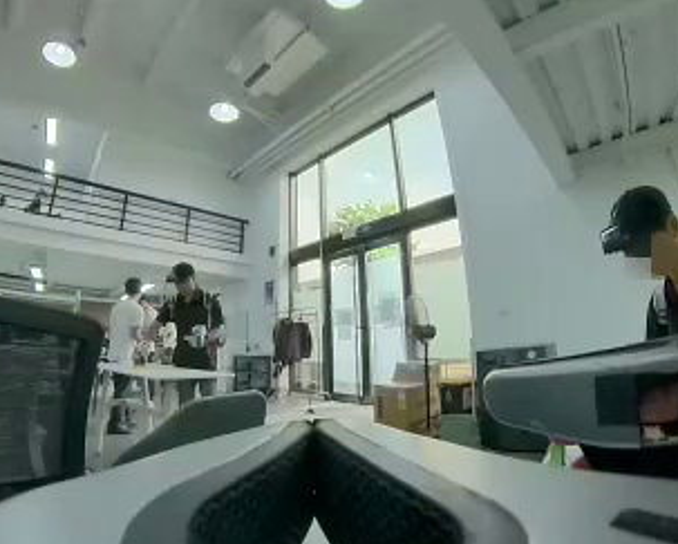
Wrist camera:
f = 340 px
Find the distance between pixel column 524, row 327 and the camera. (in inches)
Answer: That's 122.0 inches.
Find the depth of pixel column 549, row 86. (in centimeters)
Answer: 211.5 centimeters or so.
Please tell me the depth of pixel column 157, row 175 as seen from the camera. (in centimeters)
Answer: 477.8 centimeters from the camera.
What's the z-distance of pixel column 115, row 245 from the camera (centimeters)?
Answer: The depth is 415.6 centimeters.
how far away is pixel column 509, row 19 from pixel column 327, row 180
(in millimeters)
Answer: Best guess: 4056 millimeters.
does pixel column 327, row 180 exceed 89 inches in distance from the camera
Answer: Yes.
